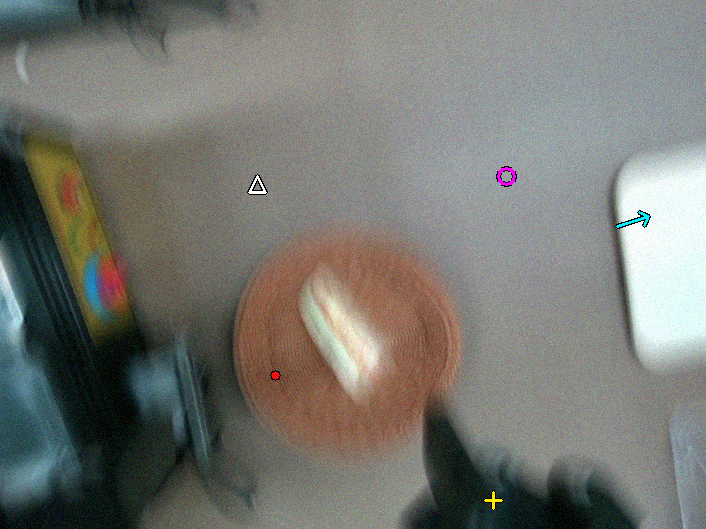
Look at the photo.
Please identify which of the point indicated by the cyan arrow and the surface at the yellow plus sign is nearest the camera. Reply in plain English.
The surface at the yellow plus sign is closer.
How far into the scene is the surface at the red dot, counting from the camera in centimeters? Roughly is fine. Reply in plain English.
That's 60cm.
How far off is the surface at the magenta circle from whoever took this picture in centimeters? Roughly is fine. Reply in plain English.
Close to 58cm.
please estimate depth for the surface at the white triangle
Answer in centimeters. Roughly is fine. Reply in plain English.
Approximately 58cm.
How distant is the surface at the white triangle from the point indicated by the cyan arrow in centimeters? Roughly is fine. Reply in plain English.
roughly 53cm
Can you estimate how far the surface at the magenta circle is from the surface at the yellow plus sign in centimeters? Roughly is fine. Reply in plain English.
~54cm
